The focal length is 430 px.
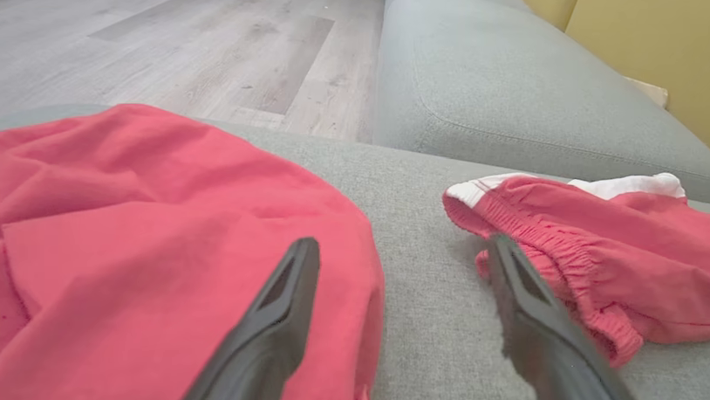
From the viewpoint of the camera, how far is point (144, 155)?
0.230 meters

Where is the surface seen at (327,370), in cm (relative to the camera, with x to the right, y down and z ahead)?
(-0.9, 5.6, 14.0)

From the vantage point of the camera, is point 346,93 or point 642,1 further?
point 346,93

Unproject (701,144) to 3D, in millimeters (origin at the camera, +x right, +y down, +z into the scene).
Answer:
(594, -97, 665)

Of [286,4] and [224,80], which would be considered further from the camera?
[286,4]

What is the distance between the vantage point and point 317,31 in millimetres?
2008

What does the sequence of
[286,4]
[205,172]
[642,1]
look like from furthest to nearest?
[286,4]
[642,1]
[205,172]

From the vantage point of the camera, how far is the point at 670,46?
2.898 ft

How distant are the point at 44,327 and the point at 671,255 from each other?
30.1 centimetres

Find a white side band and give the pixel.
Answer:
(638, 186)

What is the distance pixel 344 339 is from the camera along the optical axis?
14.7cm

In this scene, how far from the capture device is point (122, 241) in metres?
0.154

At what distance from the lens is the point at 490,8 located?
3.938 feet

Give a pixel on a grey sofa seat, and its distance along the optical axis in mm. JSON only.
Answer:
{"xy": [496, 79], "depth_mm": 668}

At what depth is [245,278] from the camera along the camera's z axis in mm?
158

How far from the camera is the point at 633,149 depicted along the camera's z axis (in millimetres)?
593

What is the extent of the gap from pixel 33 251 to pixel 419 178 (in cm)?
26.4

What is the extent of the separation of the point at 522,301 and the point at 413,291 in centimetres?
16.6

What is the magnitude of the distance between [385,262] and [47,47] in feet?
5.056
